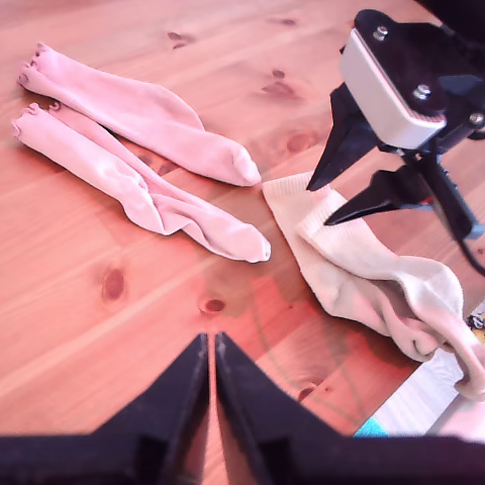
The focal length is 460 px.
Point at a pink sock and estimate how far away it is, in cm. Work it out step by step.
Location: (157, 206)
Endpoints: (22, 111), (251, 262)
Size in pixels = √((251 − 22)² + (262 − 111)²) = 274 px
Physical size ≈ 23.7 cm
Distance from the camera = focal length × physical size ÷ size in pixels = 460 × 23.7 ÷ 274 = 39.8 cm
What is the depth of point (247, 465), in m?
0.09
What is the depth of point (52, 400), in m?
0.32
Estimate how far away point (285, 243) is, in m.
0.42
